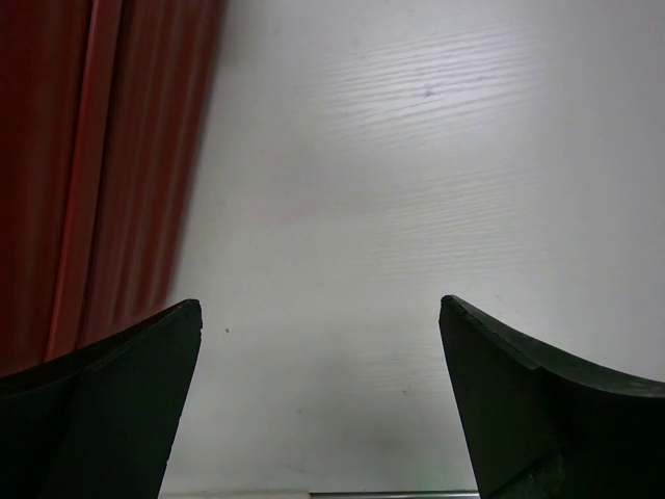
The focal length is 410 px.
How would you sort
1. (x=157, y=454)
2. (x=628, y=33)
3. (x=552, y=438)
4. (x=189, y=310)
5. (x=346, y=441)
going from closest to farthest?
(x=552, y=438) < (x=157, y=454) < (x=189, y=310) < (x=628, y=33) < (x=346, y=441)

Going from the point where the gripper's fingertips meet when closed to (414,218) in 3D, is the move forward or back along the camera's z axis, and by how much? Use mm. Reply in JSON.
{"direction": "forward", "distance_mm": 160}

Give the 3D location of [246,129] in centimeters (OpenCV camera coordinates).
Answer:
(-6.9, -9.6, 32.1)

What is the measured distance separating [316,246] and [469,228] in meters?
0.116

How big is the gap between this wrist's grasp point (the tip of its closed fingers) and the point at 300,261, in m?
0.179

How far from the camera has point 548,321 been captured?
302 mm

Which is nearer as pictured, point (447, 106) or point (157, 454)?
point (157, 454)

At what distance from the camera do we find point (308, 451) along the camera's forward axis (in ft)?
1.127

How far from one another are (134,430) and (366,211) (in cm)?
23.9

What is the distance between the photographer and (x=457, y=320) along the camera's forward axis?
4.95 inches

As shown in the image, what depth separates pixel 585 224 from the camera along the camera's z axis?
0.957 ft

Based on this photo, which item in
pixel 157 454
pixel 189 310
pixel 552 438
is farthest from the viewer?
pixel 189 310

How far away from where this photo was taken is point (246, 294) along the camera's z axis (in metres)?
0.336

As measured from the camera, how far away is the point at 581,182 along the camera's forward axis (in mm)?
289

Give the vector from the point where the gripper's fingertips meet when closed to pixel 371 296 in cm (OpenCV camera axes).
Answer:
(3.4, 1.5, 17.2)

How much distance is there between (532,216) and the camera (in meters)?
0.296

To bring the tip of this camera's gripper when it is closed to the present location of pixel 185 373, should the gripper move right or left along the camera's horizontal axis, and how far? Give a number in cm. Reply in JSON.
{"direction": "left", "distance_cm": 4.3}

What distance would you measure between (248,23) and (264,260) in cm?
18.3

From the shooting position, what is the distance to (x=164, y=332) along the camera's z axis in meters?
0.117

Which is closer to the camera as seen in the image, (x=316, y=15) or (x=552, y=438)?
(x=552, y=438)

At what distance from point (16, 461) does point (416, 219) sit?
276 mm

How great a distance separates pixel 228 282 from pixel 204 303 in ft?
0.093

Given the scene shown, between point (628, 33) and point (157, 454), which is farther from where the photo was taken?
point (628, 33)

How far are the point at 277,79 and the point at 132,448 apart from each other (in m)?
0.281

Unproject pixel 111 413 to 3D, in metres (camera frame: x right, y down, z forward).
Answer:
(-0.049, 0.035, 0.089)

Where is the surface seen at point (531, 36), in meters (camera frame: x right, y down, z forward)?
(0.137, -0.150, 0.284)

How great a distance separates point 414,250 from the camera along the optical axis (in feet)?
1.024
